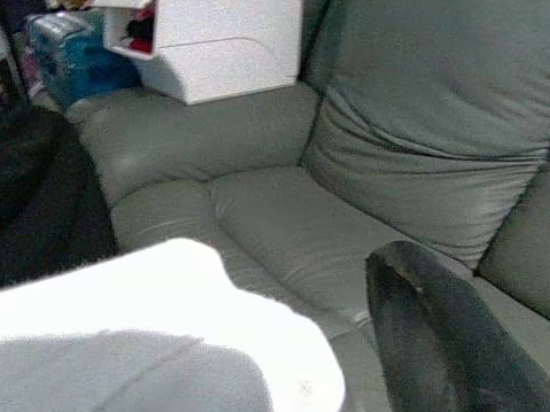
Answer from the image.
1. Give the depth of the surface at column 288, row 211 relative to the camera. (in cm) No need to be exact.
97
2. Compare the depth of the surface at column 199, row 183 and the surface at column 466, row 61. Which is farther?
surface at column 199, row 183
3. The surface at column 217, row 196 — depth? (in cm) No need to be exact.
100
